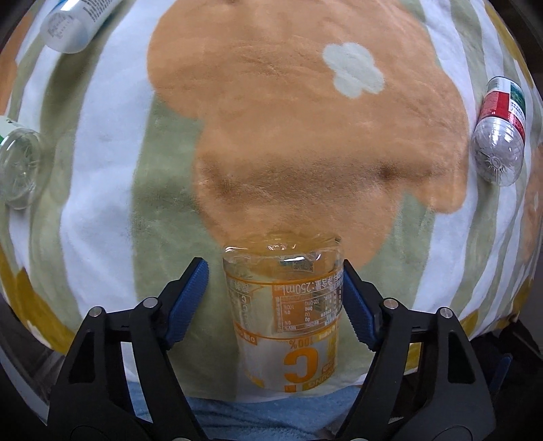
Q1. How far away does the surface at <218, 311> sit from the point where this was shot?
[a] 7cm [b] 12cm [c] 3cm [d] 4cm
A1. b

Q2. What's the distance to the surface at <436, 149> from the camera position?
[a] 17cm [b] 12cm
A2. b

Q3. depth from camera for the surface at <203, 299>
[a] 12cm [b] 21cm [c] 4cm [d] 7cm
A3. a

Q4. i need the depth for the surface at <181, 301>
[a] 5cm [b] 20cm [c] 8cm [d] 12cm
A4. c

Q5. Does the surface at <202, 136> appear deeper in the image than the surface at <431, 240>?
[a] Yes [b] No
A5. b

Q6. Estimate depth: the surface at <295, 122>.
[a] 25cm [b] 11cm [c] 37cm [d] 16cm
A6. b

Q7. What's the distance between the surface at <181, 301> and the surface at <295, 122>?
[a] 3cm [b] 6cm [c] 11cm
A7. c

